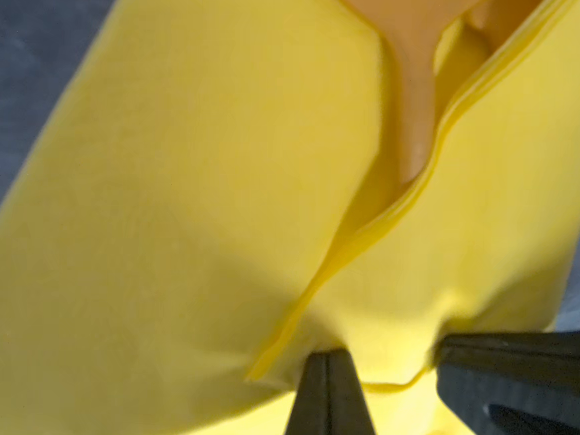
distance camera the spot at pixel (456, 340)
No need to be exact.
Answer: About 10 centimeters
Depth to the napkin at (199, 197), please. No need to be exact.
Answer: About 7 centimeters
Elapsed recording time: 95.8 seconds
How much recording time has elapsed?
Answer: The elapsed recording time is 95.8 seconds.
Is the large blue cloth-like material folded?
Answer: The large folded material is yellow, not blue.
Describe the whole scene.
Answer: A yellow, folded piece of what looks like cloth fills most of the view, lying on a dark grey surface. An orange-brown object with a narrow handle-like part is partly tucked into a fold near the top. Two dark gripper fingers reach in from the bottom and right, touching or close to the yellow material.
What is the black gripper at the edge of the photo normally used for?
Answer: Grasping and holding objects
